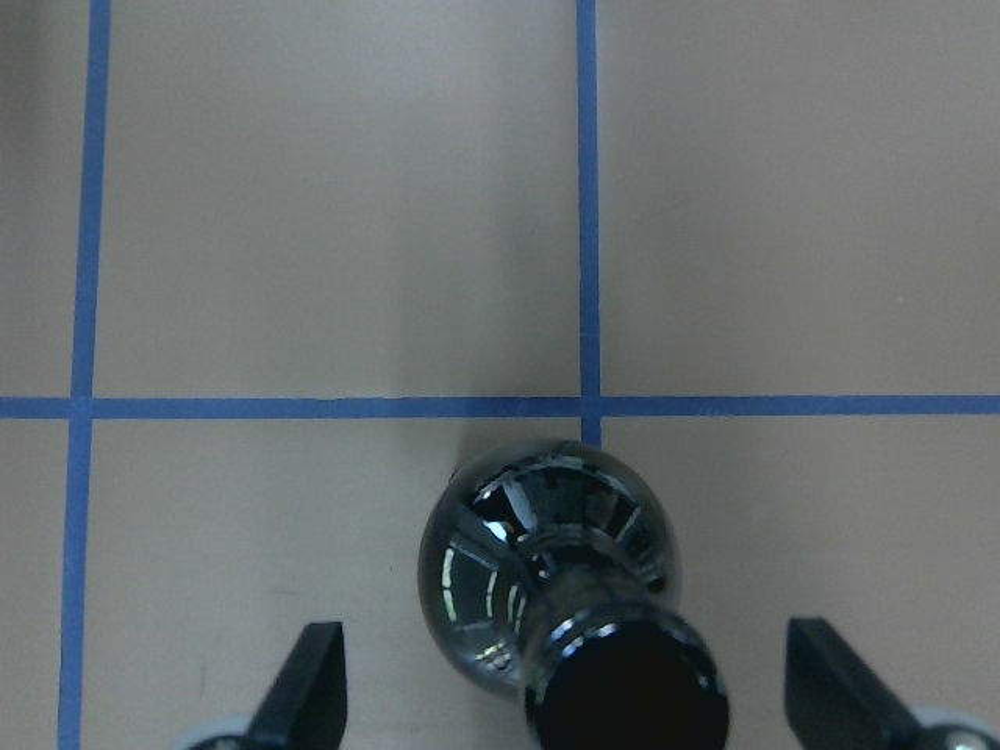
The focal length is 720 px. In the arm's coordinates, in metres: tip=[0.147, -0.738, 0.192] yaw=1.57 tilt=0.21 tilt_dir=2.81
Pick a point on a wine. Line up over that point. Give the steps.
Wine: pixel (539, 561)
Where the gripper would land: (560, 636)
Gap right in the image ≈ -0.004 m
Gap up in the image ≈ 0.017 m
Image right, in the arm's axes = (cos(yaw), sin(yaw)) = (cos(1.57), sin(1.57)) = (0.001, 1.000)
Image up, in the arm's axes = (-sin(yaw), cos(yaw)) = (-1.000, 0.001)
Move = gap right × image right + gap up × image up = -0.004 × (0.001, 1.000) + 0.017 × (-1.000, 0.001) = (-0.017, -0.004) m
New position = tip + move = (0.147, -0.738) + (-0.017, -0.004) = (0.130, -0.742) m
Distance to move = √((-0.017)² + (-0.004)²) = 0.017 m
Lined up to begin with (within 0.02 m)? 0.017 < 0.02, so yes
